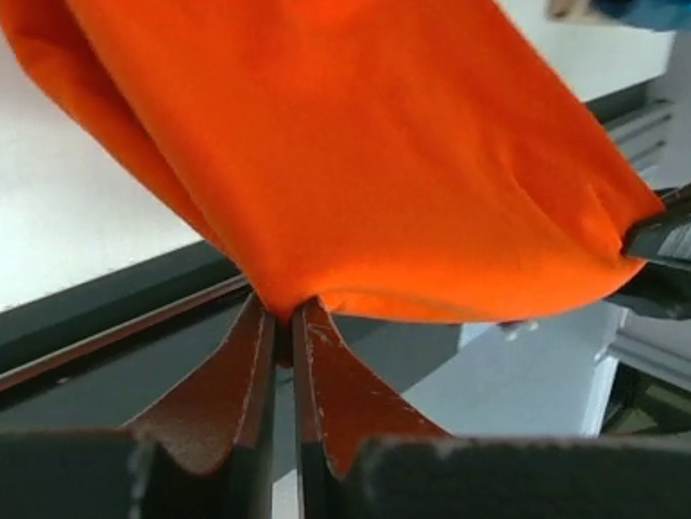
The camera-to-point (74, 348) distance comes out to 27.4 cm.
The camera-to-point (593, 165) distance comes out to 25.9 cm.
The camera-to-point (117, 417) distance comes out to 29.8 cm.
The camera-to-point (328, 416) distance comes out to 8.3 cm.
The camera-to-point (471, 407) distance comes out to 60.5 cm.
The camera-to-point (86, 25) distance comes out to 18.3 cm.
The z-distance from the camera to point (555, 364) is 73.8 cm.
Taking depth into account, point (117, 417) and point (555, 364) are 53.9 cm apart.
